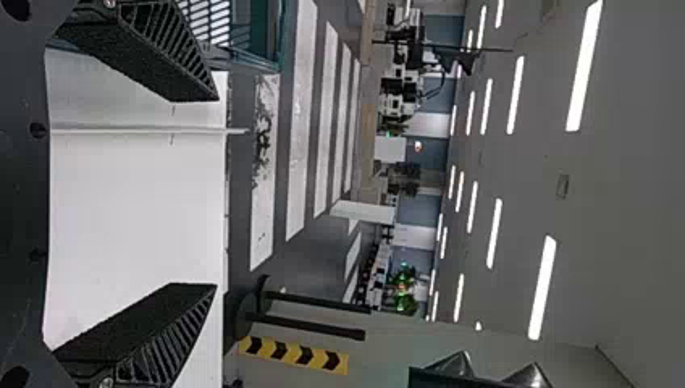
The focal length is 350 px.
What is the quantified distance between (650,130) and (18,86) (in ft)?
10.781

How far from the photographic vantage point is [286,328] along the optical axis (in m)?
2.668

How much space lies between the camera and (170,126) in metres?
0.463

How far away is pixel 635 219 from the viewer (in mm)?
2491

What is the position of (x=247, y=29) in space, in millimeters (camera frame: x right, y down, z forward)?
(-112, -193, 414)

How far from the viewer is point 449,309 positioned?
954.2cm

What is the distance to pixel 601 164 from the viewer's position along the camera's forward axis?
3015mm

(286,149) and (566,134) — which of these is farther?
(566,134)

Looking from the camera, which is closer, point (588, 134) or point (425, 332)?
point (425, 332)

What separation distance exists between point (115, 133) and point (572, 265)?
153.01 inches

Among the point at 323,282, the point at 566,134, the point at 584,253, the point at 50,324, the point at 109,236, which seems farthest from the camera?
the point at 323,282

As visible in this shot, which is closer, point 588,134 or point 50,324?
point 50,324

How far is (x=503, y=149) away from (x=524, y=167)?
4.599 ft

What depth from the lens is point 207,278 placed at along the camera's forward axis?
0.600m

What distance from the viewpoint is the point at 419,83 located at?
1009.2cm

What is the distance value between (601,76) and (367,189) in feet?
16.701

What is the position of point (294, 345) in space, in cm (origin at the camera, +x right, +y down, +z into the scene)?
(-34.2, 109.2, 249.4)

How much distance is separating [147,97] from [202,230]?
22.6 centimetres

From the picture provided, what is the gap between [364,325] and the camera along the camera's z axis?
288.5cm

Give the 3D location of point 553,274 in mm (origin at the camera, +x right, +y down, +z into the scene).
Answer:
(2236, 868, 3695)

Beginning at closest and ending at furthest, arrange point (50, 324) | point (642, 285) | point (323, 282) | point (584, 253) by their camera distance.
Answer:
point (50, 324) < point (642, 285) < point (584, 253) < point (323, 282)

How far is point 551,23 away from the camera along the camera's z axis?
4.633 metres

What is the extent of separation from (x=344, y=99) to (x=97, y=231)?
16.433 feet
